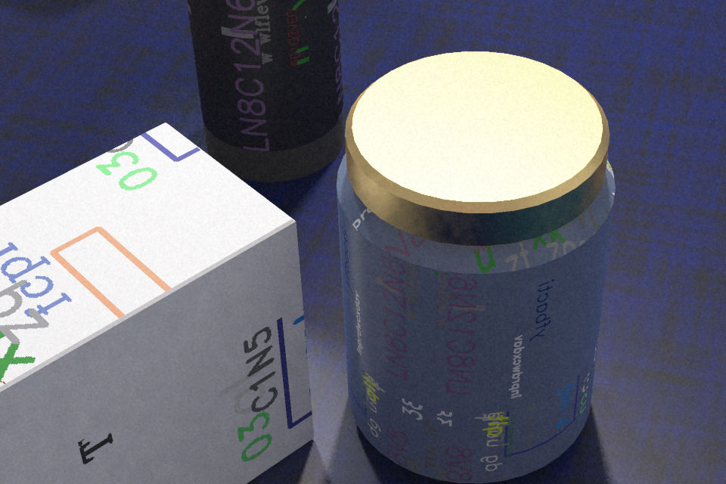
Input: Do you think the spot at pixel column 554, row 457 or the jar near column 473, row 262 is closer to the camera?
Output: jar near column 473, row 262
Input: Do you think the spot at pixel column 313, row 105 or the spot at pixel column 461, row 181 is closer to the camera?
Output: spot at pixel column 461, row 181
Input: Do you think the spot at pixel column 667, row 451 or the spot at pixel column 333, row 201 is closer to the camera?
Output: spot at pixel column 667, row 451
Input: Let me know the depth of the spot at pixel column 58, row 429. (in mm) Leave out the unit.
Output: 358
